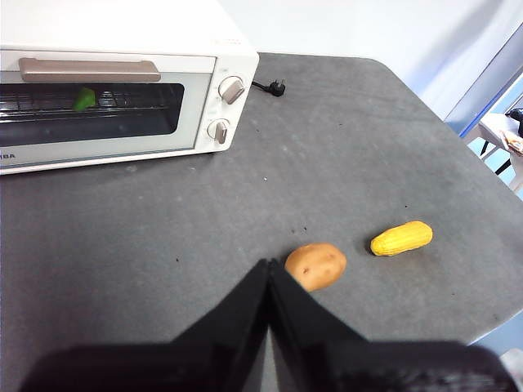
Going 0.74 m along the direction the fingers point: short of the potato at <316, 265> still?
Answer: no
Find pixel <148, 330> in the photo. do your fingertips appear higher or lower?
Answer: higher
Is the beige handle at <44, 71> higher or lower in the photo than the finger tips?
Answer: higher
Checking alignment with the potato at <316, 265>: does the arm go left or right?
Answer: right
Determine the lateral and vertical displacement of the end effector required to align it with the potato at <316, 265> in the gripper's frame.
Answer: 0.063 m right; 0.185 m down
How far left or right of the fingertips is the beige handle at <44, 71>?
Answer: 0.215 m left
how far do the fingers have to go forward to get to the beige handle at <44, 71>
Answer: about 0.272 m
